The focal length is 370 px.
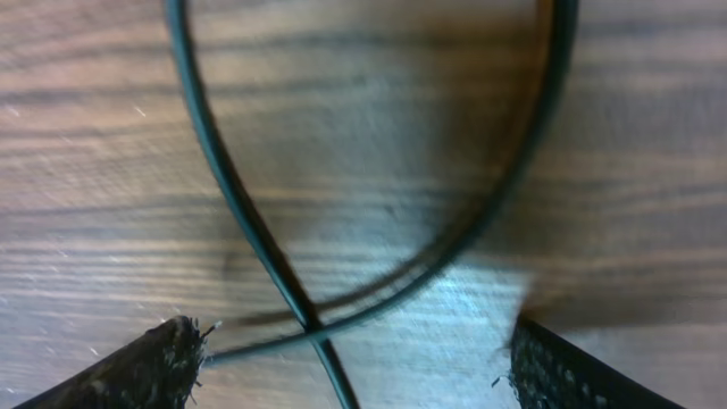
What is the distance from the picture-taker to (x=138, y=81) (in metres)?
0.091

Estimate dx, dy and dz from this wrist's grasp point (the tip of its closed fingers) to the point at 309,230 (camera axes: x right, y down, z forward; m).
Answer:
(-0.013, -0.028, 0.004)

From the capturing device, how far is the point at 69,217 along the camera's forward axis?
0.114 metres

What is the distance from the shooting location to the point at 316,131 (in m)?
0.087

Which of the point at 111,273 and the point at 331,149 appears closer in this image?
the point at 331,149

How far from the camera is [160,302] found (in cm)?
12.2

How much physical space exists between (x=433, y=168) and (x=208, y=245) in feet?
0.224

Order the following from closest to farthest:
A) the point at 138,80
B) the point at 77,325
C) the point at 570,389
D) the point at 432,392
1. the point at 570,389
2. the point at 138,80
3. the point at 432,392
4. the point at 77,325

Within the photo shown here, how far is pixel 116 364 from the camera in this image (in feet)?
0.223

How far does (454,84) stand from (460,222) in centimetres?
3.2

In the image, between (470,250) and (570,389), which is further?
(470,250)

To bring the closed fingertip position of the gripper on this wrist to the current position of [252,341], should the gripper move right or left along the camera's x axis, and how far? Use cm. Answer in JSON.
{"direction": "left", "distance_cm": 3.5}

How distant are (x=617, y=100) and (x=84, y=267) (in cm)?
15.7

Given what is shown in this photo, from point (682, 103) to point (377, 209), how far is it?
65 mm

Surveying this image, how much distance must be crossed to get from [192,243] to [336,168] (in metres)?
0.052

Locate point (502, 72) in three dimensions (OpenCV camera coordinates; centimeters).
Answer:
(2.9, -2.6, 7.4)

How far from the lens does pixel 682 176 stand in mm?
75

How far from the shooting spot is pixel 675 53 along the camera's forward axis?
6.7 cm

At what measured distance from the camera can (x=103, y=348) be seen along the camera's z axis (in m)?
0.139

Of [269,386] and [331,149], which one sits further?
[269,386]

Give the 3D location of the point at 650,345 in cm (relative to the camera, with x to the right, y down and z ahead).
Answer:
(7.4, 3.6, 9.3)

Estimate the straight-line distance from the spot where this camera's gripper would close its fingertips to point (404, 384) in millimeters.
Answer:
33

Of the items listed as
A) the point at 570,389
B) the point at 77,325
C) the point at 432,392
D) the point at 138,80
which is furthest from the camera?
the point at 77,325

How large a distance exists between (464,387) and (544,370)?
1.56 inches

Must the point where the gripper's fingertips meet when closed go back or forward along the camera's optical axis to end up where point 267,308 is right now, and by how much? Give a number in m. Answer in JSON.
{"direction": "forward", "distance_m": 0.019}

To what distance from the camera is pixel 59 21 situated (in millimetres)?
88

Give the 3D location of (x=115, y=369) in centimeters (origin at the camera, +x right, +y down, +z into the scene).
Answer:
(-4.4, 3.0, 6.6)
